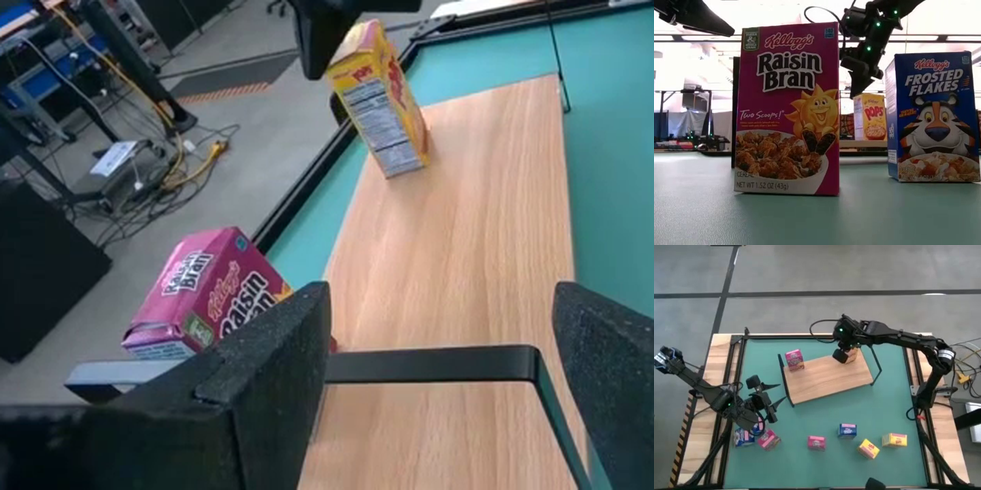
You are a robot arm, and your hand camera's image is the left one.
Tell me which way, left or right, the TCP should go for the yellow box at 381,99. left
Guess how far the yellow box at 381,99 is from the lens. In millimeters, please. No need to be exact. 440
